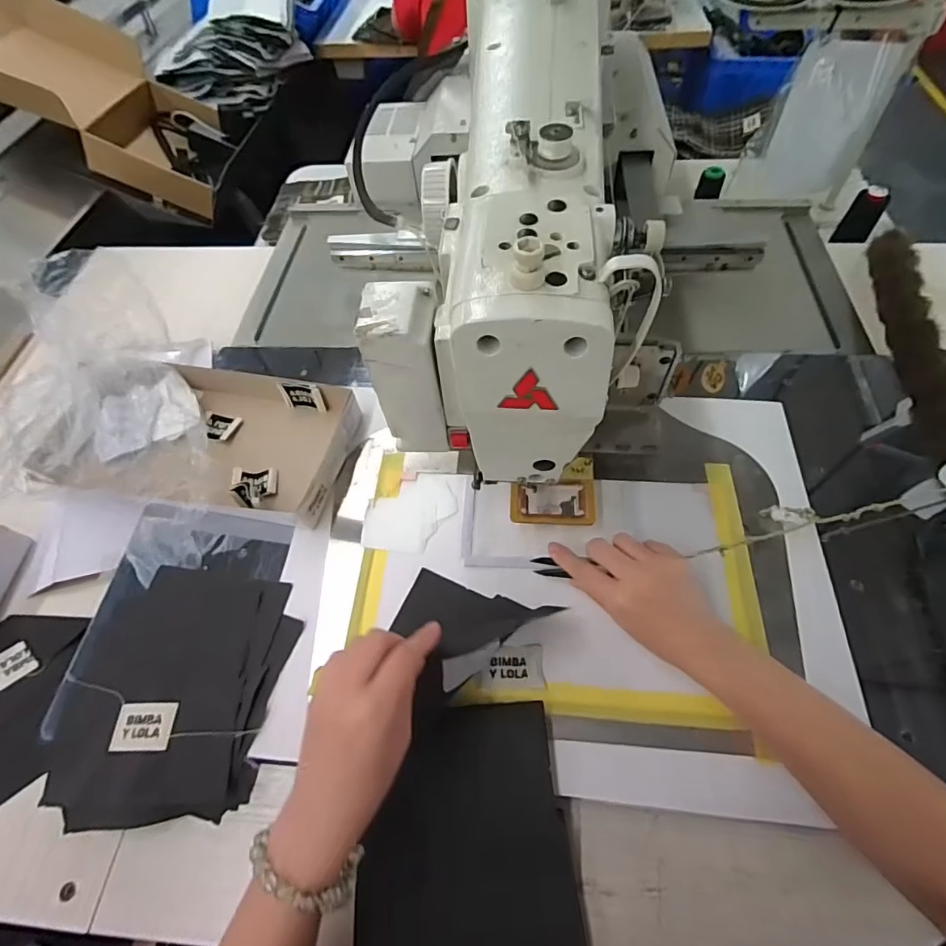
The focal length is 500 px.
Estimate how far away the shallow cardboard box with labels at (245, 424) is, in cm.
53.9
